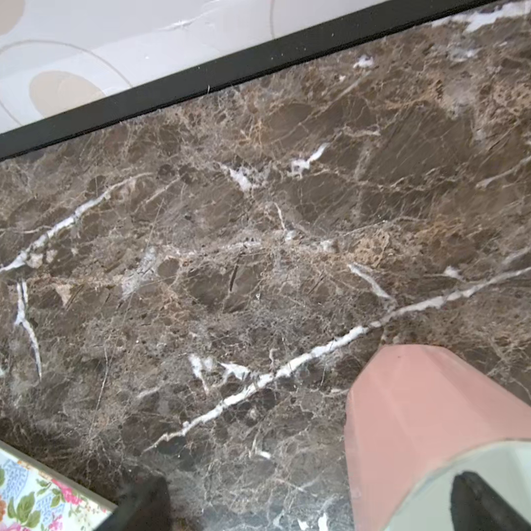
How far is the fingertip position from the floral tray seen at (39, 507), in m? Tell me briefly. About 0.266 m from the floral tray seen at (39, 507).
